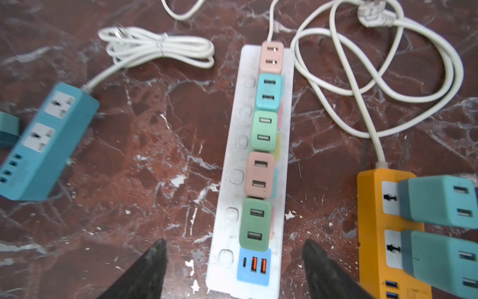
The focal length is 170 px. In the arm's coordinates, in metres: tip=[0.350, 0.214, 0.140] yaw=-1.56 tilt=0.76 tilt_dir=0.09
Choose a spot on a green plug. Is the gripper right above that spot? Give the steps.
Green plug: pixel (254, 223)
Going straight down, the gripper lands at: (237, 227)
Gap right in the picture ~ 0.016 m
Gap up in the picture ~ 0.006 m
Picture right, in the arm's axes = (cos(yaw), sin(yaw)) = (cos(-1.56), sin(-1.56)) = (0.011, -1.000)
Picture up, in the arm's axes = (-sin(yaw), cos(yaw)) = (1.000, 0.011)
Move = gap right * picture right + gap up * picture up = 0.016 * (0.011, -1.000) + 0.006 * (1.000, 0.011) = (0.006, -0.016) m
Target = tip + move = (0.350, 0.214) + (0.006, -0.016) = (0.356, 0.198) m
Distance to move = sqrt(0.006**2 + (-0.016)**2) = 0.017 m
Lined up (within 0.02 m)? 0.017 < 0.02, so yes
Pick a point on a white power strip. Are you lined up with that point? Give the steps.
White power strip: pixel (237, 159)
Going straight down, the gripper lands at: (237, 227)
Gap right in the picture ~ 0.001 m
Gap up in the picture ~ 0.069 m
Picture right, in the arm's axes = (cos(yaw), sin(yaw)) = (cos(-1.56), sin(-1.56)) = (0.011, -1.000)
Picture up, in the arm's axes = (-sin(yaw), cos(yaw)) = (1.000, 0.011)
Move = gap right * picture right + gap up * picture up = 0.001 * (0.011, -1.000) + 0.069 * (1.000, 0.011) = (0.069, 0.000) m
Target = tip + move = (0.350, 0.214) + (0.069, 0.000) = (0.419, 0.214) m
Distance to move = sqrt(0.069**2 + 0.000**2) = 0.069 m
Lined up (within 0.02 m)? 0.069 >= 0.02, so no
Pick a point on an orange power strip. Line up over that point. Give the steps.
Orange power strip: pixel (383, 233)
Going straight down, the gripper lands at: (237, 227)
Gap right in the picture ~ 0.157 m
Gap up in the picture ~ -0.009 m
Picture right, in the arm's axes = (cos(yaw), sin(yaw)) = (cos(-1.56), sin(-1.56)) = (0.011, -1.000)
Picture up, in the arm's axes = (-sin(yaw), cos(yaw)) = (1.000, 0.011)
Move = gap right * picture right + gap up * picture up = 0.157 * (0.011, -1.000) + (-0.009) * (1.000, 0.011) = (-0.007, -0.157) m
Target = tip + move = (0.350, 0.214) + (-0.007, -0.157) = (0.343, 0.057) m
Distance to move = sqrt((-0.007)**2 + (-0.157)**2) = 0.157 m
Lined up already (within 0.02 m)? 0.157 >= 0.02, so no
